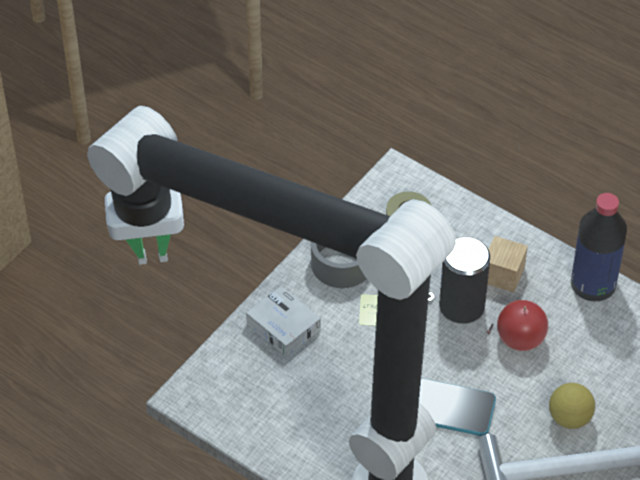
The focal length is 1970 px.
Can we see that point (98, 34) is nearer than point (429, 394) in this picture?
No

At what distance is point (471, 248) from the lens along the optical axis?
107.64 inches

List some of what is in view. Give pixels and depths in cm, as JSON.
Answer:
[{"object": "bottle", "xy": [599, 250], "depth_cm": 273.8}, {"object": "ball", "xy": [572, 405], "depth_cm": 264.6}]

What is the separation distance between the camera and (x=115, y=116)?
4.166 m

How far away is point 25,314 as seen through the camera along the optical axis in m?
3.838

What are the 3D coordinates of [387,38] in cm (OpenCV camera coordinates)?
(14.8, -44.1, 431.0)

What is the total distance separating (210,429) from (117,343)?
1.130 m

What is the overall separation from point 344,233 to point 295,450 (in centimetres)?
54.0

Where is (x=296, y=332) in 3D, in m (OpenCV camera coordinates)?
(-0.033, 0.130, 2.761)

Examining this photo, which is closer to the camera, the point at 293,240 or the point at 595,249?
the point at 595,249

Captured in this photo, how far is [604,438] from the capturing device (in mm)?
2682

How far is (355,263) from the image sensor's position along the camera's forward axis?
2.812m

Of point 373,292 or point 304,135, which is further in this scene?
point 304,135

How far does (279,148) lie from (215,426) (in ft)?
4.866

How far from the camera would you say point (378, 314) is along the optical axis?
2287mm

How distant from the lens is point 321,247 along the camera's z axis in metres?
2.880

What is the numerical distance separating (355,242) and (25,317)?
1739mm

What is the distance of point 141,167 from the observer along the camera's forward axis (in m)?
2.398
